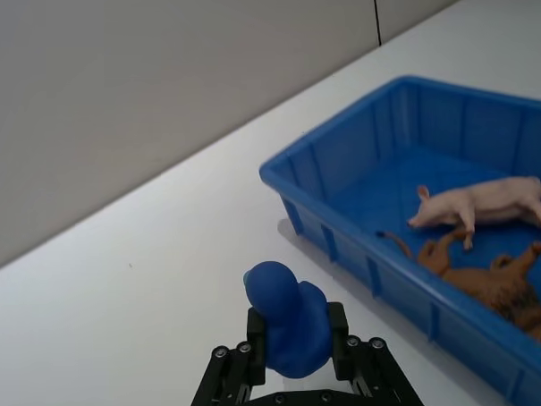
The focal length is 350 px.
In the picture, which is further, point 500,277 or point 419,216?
point 419,216

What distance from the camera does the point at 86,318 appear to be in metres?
0.325

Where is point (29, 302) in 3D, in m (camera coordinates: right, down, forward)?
(-0.248, 0.102, 0.364)

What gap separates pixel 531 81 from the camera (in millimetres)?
383

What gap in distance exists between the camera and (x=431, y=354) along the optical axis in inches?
8.35

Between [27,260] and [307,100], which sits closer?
[27,260]

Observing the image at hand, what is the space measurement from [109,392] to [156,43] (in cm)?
36.8

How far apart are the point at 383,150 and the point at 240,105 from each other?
241mm

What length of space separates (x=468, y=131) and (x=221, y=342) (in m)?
0.267

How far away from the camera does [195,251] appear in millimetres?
348

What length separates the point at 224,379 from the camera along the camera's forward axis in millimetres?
146

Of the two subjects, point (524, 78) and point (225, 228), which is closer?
point (225, 228)

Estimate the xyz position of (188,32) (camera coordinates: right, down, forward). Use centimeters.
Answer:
(-10.2, -21.1, 43.3)

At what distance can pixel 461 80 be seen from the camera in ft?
1.415

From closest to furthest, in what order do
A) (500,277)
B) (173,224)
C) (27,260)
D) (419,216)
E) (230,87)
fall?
(500,277), (419,216), (173,224), (27,260), (230,87)

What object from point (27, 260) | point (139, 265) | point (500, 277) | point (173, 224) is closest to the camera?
point (500, 277)

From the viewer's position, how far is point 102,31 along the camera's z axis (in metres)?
0.388

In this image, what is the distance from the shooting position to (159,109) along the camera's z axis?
0.455 meters

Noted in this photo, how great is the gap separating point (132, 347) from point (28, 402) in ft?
0.284

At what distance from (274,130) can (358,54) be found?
229mm

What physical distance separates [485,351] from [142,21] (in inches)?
17.51

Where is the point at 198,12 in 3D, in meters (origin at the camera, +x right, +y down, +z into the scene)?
(-0.089, -0.233, 0.429)

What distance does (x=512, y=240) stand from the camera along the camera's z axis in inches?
9.66
